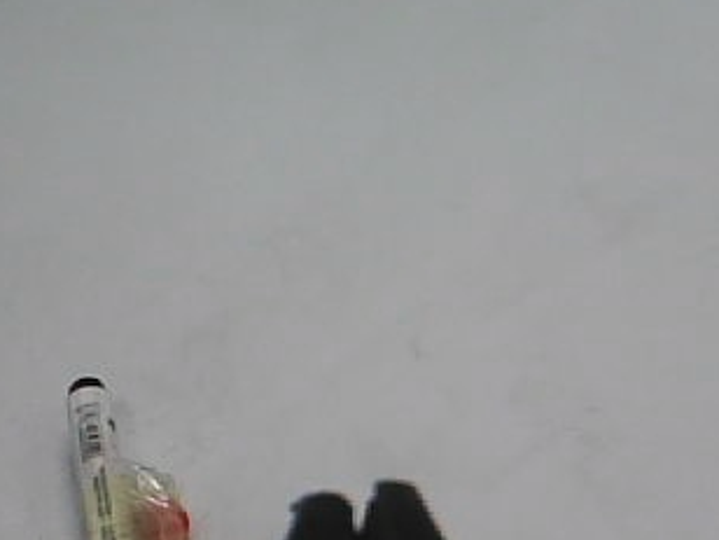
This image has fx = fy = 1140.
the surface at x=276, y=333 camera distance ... 0.446 m
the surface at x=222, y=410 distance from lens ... 0.433 m
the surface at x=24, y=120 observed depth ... 0.610 m
